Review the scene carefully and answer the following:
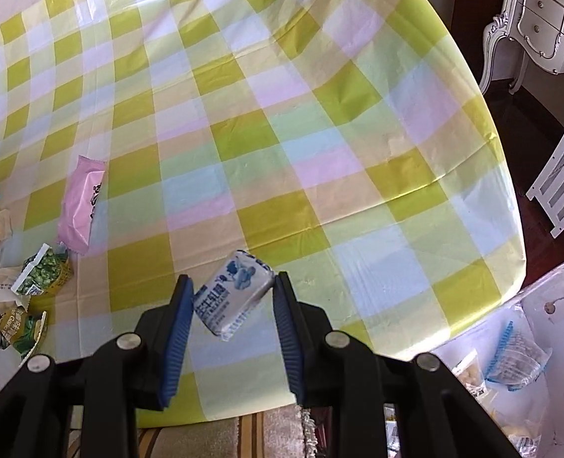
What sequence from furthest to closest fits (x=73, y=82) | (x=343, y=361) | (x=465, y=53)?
1. (x=465, y=53)
2. (x=73, y=82)
3. (x=343, y=361)

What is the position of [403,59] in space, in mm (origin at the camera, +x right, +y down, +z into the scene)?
(118, -150, 236)

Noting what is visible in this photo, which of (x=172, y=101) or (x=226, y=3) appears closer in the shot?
(x=172, y=101)

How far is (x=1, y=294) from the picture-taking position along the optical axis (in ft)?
0.537

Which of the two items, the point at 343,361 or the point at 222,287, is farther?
the point at 222,287

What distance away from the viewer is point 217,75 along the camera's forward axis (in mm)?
328

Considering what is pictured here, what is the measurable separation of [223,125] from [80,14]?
400 mm

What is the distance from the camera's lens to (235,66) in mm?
329

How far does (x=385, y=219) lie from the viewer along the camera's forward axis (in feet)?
0.751

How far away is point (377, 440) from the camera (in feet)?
0.158

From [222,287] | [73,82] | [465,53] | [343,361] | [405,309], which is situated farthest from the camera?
[465,53]

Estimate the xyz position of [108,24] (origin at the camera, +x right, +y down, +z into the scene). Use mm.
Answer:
(-285, -353, 377)

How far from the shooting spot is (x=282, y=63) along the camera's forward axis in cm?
32.1

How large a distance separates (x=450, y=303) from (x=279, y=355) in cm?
12.5

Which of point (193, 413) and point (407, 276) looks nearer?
point (193, 413)

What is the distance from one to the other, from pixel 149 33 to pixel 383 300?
0.475 meters

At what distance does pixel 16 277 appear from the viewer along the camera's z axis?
0.185m

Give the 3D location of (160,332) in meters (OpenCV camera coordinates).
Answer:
(-0.035, 0.031, 0.082)

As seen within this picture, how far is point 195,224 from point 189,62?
0.245 meters

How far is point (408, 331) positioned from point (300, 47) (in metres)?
0.309

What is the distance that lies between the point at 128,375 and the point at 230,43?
1.299 feet

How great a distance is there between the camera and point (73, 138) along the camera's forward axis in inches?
12.13

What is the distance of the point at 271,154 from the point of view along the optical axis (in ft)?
0.876
